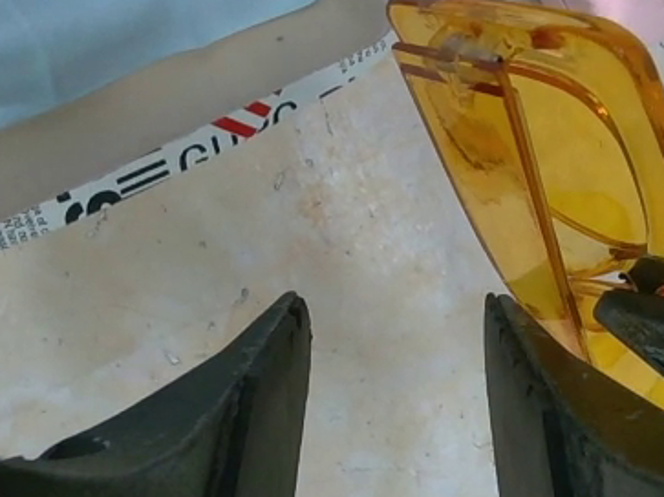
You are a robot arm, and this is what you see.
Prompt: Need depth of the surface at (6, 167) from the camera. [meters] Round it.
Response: It's roughly 0.23 m from the lens.

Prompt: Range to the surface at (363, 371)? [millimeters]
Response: I'd estimate 269 mm.

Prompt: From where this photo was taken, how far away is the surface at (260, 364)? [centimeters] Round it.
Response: Somewhere near 11 cm.

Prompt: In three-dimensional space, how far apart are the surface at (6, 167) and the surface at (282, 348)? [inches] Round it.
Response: Estimated: 6 in.

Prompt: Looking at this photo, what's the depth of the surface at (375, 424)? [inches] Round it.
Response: Estimated at 11 in.

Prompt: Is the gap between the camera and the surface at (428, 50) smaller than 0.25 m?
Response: Yes

